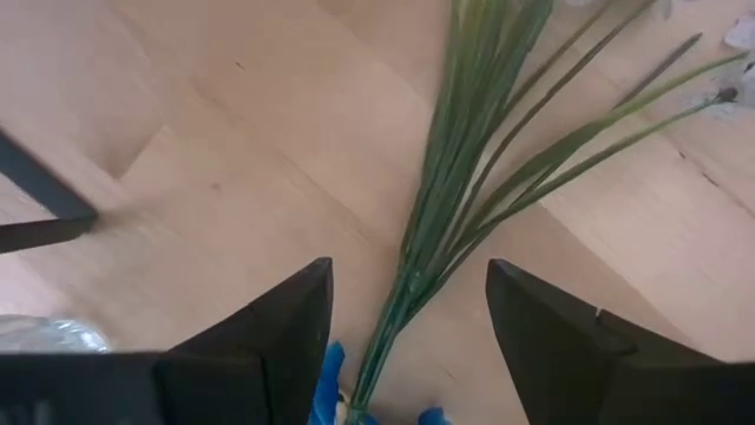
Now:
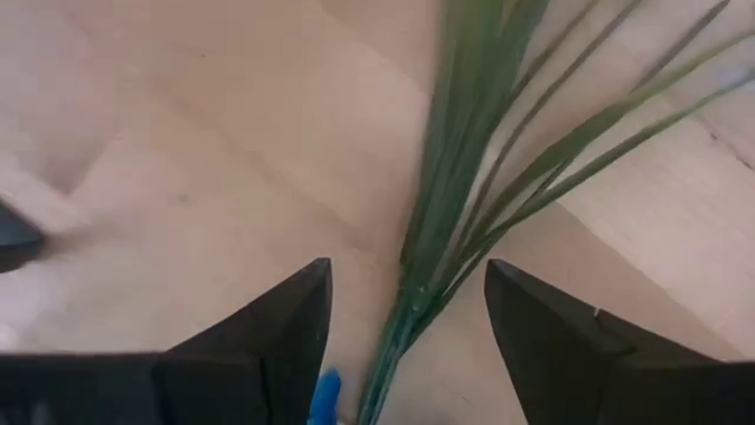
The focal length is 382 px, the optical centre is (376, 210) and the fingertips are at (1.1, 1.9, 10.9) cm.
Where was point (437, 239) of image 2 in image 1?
[434, 231]
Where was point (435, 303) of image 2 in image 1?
[431, 287]
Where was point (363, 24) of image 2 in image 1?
[376, 41]
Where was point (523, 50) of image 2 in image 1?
[517, 70]
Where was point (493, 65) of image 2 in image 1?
[490, 82]
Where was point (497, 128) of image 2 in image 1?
[492, 135]
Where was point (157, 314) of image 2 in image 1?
[187, 289]
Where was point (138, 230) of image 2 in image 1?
[177, 213]
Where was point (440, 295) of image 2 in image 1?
[435, 280]
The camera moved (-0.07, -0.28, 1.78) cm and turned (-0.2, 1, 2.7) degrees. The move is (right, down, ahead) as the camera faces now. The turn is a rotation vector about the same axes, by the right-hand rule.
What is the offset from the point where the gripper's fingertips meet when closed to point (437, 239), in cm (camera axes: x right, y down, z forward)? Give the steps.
Match in image 1: (434, 231)
Lens distortion: small
With the camera's turn undone = (434, 231) rotated by (0.2, -1, -2.7) degrees = (428, 227)
Parallax in y = 227 − 239 = -12 px
Pixels from centre = 227 − 210 = 17 px
Depth = (focal length × move down − pixels from centre × move ahead) ÷ parallax = (382 × (-0.28) − 17 × 1.78) ÷ (-12) = (-106.96 − 30.26) ÷ (-12) = -137.22 ÷ (-12) = 11.4 cm
Right of the camera = (x − centre x) × depth ÷ focal length = (437 − 376) × 11.4 ÷ 382 = 1.8 cm
Down from the camera = (y − centre y) × depth ÷ focal length = (239 − 210) × 11.4 ÷ 382 = 0.9 cm
Offset = (right, down, depth) − fingertips = (1.8, 0.9, 11.4) − (1.1, 1.9, 10.9) = (0.7, -1.0, 0.5) cm
Between the fingers? maybe
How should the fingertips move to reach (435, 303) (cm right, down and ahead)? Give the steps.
Match in image 1: (431, 287)
Lens distortion: small
With the camera's turn undone = (431, 287) rotated by (0.2, -1, -2.7) degrees = (428, 283)
Parallax in y = 283 − 303 = -20 px
Pixels from centre = 283 − 210 = 73 px
Depth = (focal length × move down − pixels from centre × move ahead) ÷ parallax = (382 × (-0.28) − 73 × 1.78) ÷ (-20) = (-106.96 − 129.94) ÷ (-20) = -236.9 ÷ (-20) = 11.8 cm
Right of the camera = (x − centre x) × depth ÷ focal length = (435 − 376) × 11.8 ÷ 382 = 1.8 cm
Down from the camera = (y − centre y) × depth ÷ focal length = (303 − 210) × 11.8 ÷ 382 = 2.9 cm
Offset = (right, down, depth) − fingertips = (1.8, 2.9, 11.8) − (1.1, 1.9, 10.9) = (0.7, 1.0, 0.9) cm
Between the fingers? maybe
